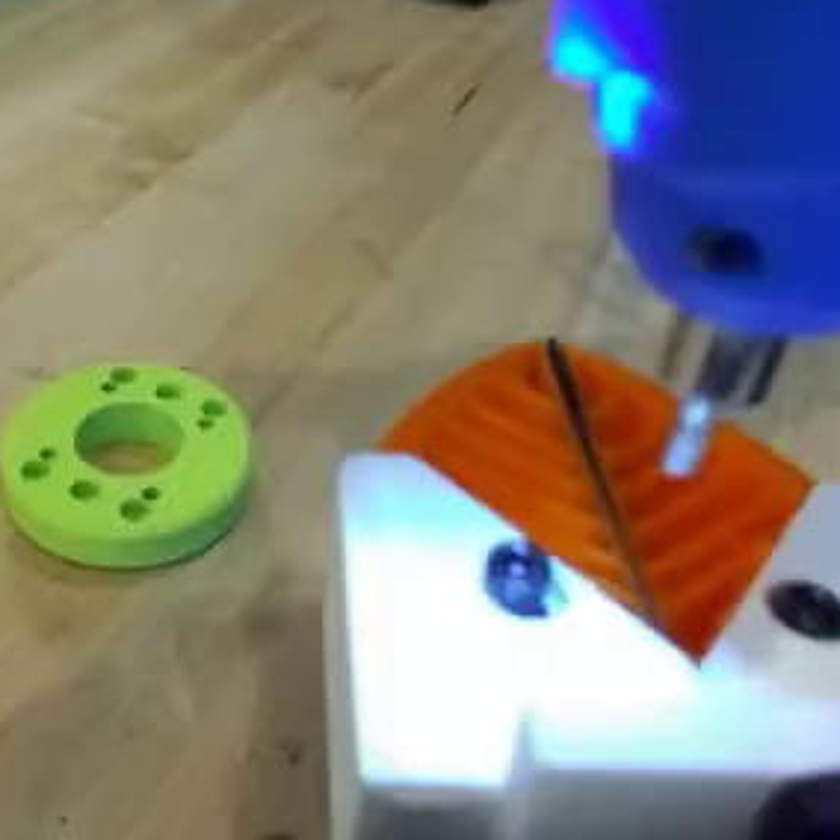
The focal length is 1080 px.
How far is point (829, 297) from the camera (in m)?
0.118
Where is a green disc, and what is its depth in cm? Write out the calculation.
Position in the image: (125, 445)
Edge pixels: (1, 465), (249, 465)
Size in pixels = 249 − 1 = 248 px
Real size ≈ 8.5 cm
Depth = focal length × real size ÷ size in pixels = 1080 × 8.5 ÷ 248 = 37.0 cm
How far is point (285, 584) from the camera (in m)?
0.362
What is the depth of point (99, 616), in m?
0.344
